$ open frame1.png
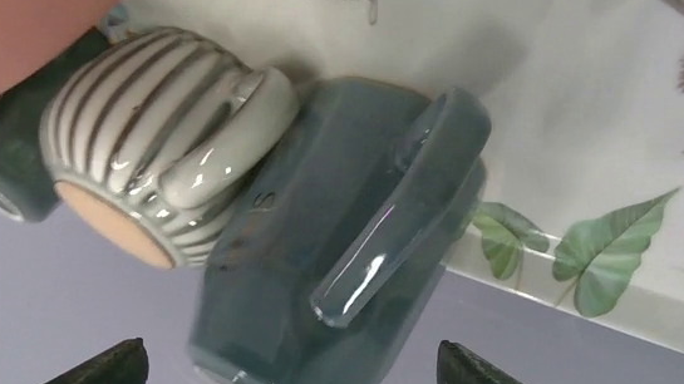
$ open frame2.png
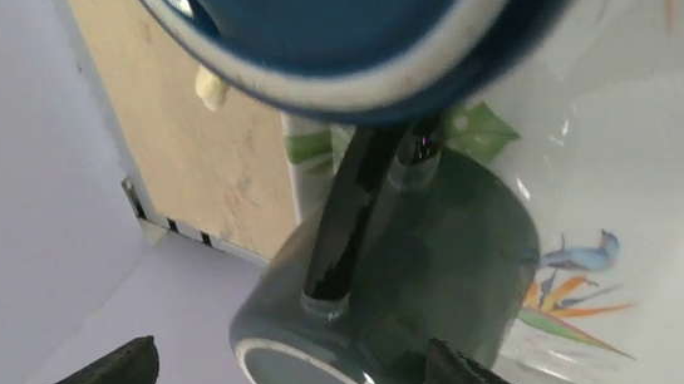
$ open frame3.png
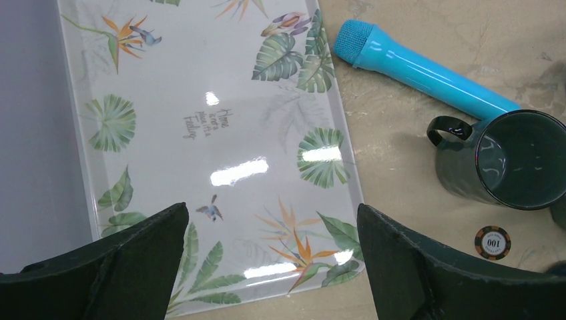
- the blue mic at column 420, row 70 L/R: right
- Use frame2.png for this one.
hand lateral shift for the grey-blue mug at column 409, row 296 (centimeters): right by 3
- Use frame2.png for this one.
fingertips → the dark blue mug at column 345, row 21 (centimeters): 9
